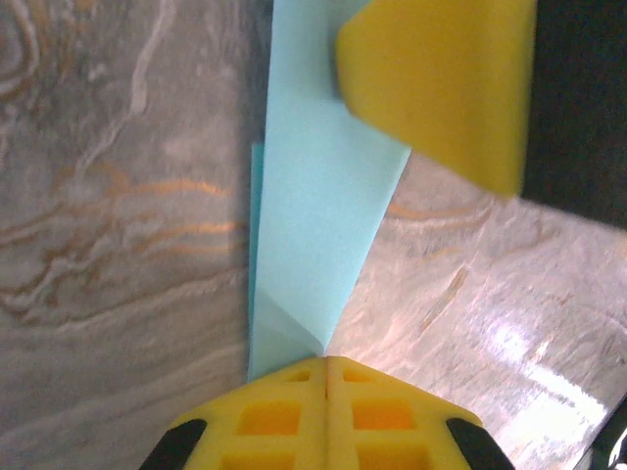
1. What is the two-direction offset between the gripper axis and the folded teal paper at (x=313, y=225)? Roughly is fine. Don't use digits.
left by zero centimetres / up by four centimetres
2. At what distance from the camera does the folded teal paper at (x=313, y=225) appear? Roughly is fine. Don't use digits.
eight centimetres
